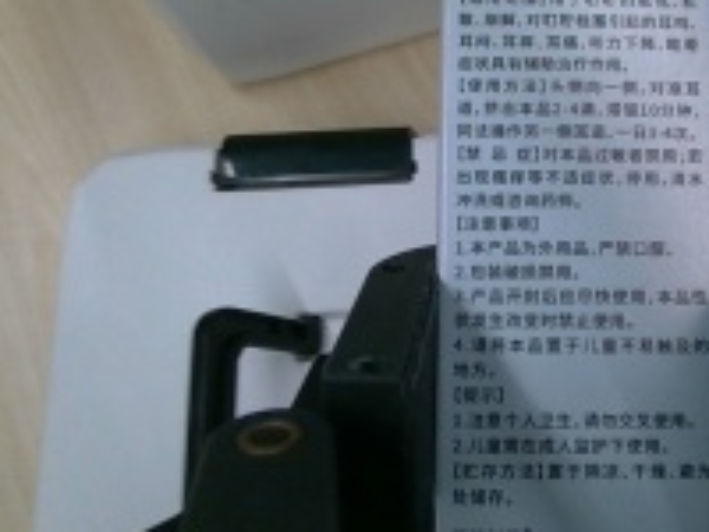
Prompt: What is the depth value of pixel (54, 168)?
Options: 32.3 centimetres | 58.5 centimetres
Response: 32.3 centimetres

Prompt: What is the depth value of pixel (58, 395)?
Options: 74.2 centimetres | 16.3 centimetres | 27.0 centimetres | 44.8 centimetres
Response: 27.0 centimetres

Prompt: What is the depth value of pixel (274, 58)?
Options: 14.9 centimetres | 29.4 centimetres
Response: 29.4 centimetres

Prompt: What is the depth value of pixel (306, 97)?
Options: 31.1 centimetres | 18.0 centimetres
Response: 31.1 centimetres

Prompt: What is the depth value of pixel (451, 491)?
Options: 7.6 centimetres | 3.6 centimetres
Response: 7.6 centimetres

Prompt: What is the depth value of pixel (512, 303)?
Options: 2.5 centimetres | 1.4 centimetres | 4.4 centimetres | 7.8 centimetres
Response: 7.8 centimetres

